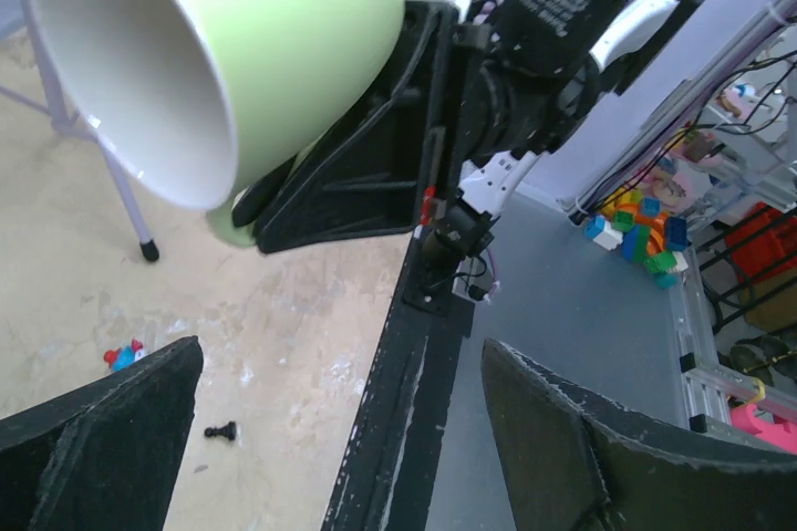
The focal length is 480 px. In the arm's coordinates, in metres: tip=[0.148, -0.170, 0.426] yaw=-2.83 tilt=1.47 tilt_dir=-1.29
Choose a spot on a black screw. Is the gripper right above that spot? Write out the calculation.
Black screw: at (226, 431)
Where the gripper would land: (228, 526)
Offset right in the image ≈ -0.018 m
Offset up in the image ≈ 0.089 m
Image right, in the arm's axes = (cos(yaw), sin(yaw)) = (cos(-2.83), sin(-2.83)) = (-0.952, -0.307)
Image up, in the arm's axes = (-sin(yaw), cos(yaw)) = (0.307, -0.952)
Move = offset right × image right + offset up × image up = -0.018 × (-0.952, -0.307) + 0.089 × (0.307, -0.952) = (0.044, -0.079) m
New position = tip + move = (0.148, -0.170) + (0.044, -0.079) = (0.192, -0.249) m
Length of the move = √(0.044² + (-0.079)²) = 0.090 m
Lined up (within 0.02 m)? 0.090 ≥ 0.02, so no
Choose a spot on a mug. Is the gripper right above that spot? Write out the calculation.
Mug: at (177, 71)
Where the gripper would land: (228, 526)
Offset right in the image ≈ -0.064 m
Offset up in the image ≈ 0.068 m
Image right, in the arm's axes = (cos(yaw), sin(yaw)) = (cos(-2.83), sin(-2.83)) = (-0.952, -0.307)
Image up, in the arm's axes = (-sin(yaw), cos(yaw)) = (0.307, -0.952)
Move = offset right × image right + offset up × image up = -0.064 × (-0.952, -0.307) + 0.068 × (0.307, -0.952) = (0.082, -0.045) m
New position = tip + move = (0.148, -0.170) + (0.082, -0.045) = (0.230, -0.215) m
Length of the move = √(0.082² + (-0.045)²) = 0.094 m
Lined up (within 0.02 m)? 0.094 ≥ 0.02, so no
